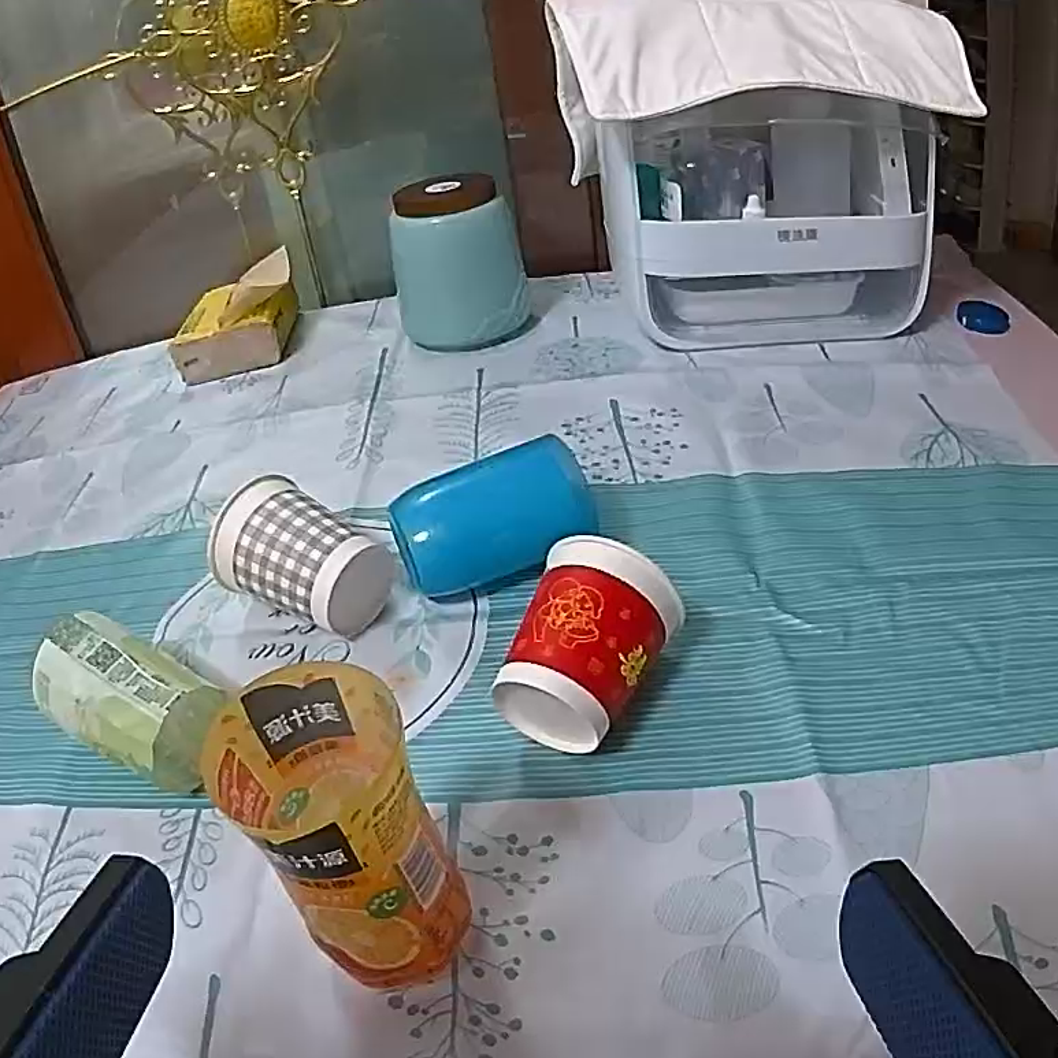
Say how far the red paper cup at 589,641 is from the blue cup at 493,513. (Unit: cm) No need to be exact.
They're about 14 centimetres apart.
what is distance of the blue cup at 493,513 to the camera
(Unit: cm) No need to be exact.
Maybe 53 centimetres.
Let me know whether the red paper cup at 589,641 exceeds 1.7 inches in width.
yes
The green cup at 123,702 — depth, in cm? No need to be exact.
Estimated at 44 centimetres.
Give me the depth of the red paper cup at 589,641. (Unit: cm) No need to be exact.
Around 43 centimetres.
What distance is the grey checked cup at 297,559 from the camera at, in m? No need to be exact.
The depth is 0.51 metres.
